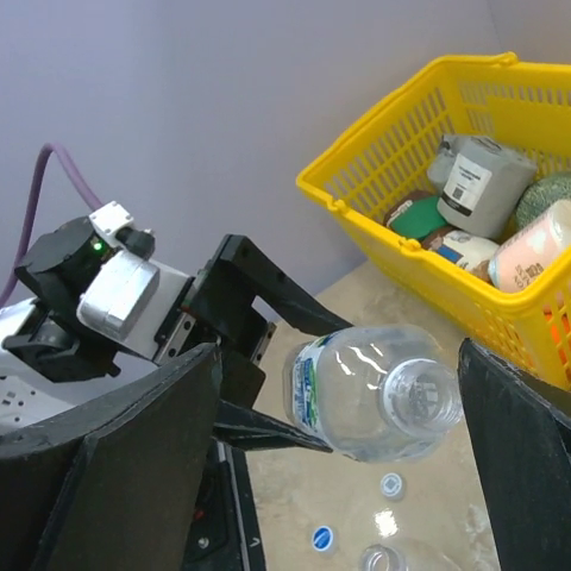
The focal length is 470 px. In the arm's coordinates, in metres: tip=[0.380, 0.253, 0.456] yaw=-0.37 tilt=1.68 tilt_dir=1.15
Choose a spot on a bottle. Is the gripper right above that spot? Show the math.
Bottle: at (371, 391)
Going straight down, the gripper lands at: (414, 439)
Offset right in the picture ≈ -0.014 m
Offset up in the picture ≈ 0.023 m
Picture right, in the arm's axes = (cos(yaw), sin(yaw)) = (cos(-0.37), sin(-0.37)) = (0.932, -0.362)
Picture up, in the arm's axes = (-sin(yaw), cos(yaw)) = (0.362, 0.932)
Move = offset right × picture right + offset up × picture up = -0.014 × (0.932, -0.362) + 0.023 × (0.362, 0.932) = (-0.005, 0.027) m
New position = tip + move = (0.380, 0.253) + (-0.005, 0.027) = (0.375, 0.280) m
Length of the move = √((-0.005)² + 0.027²) = 0.027 m
Lined up (within 0.02 m)? 0.027 ≥ 0.02, so no
